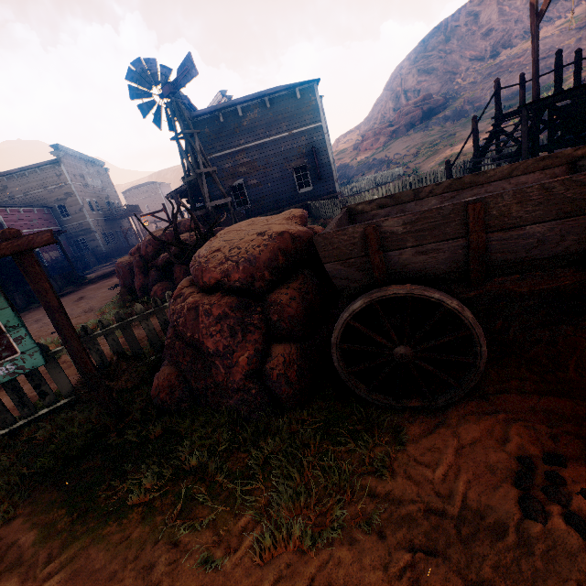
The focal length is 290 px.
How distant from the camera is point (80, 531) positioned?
2291 mm

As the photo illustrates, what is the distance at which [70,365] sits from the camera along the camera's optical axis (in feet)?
19.0

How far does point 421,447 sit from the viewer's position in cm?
218

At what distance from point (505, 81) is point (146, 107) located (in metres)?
49.5

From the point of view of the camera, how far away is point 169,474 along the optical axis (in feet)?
8.45

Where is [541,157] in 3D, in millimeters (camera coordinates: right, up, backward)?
(2486, 1360, -2930)

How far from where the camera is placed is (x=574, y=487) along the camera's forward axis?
166 cm

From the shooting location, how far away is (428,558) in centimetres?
159

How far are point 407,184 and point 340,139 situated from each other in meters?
63.2

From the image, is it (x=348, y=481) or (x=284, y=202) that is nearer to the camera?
(x=348, y=481)

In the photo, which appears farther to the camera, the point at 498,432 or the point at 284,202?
the point at 284,202

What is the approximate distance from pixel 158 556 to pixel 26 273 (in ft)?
9.30

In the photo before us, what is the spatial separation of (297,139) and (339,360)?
57.9 ft

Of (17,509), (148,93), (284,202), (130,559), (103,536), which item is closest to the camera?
(130,559)

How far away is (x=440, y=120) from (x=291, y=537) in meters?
54.2

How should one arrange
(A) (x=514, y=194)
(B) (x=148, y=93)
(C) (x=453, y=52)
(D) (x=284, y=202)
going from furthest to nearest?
(C) (x=453, y=52)
(D) (x=284, y=202)
(B) (x=148, y=93)
(A) (x=514, y=194)

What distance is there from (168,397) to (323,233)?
8.48 ft

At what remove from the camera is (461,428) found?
2.21 meters

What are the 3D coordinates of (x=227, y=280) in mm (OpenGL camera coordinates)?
(-680, 128, -3043)

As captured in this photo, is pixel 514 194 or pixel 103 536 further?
pixel 103 536

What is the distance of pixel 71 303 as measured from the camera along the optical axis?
13.1 metres

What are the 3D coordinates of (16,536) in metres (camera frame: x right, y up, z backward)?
(-2.27, -2.00, -2.41)

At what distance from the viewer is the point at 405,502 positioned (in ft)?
6.10
